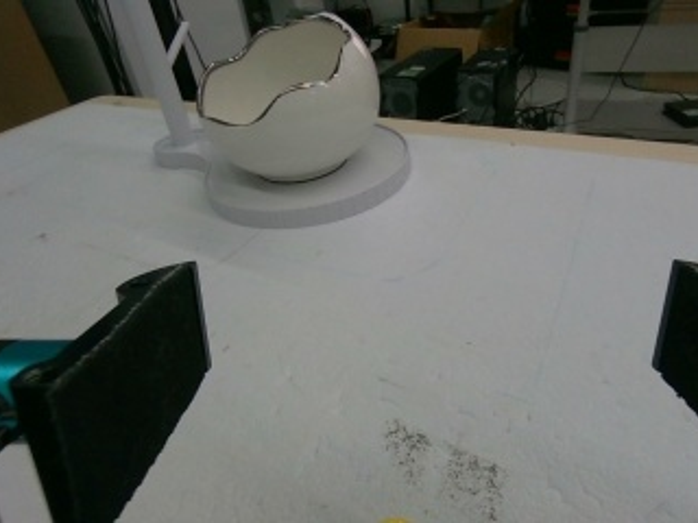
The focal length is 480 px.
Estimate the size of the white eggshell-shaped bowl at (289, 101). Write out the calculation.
Actual size ≈ 12.2 cm
Edge pixels: (203, 127), (375, 80)
Size in the image = √((375 − 203)² + (127 − 80)²) = 178 px
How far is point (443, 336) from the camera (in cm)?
23.5
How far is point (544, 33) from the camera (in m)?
2.70
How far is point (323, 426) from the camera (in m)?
0.20
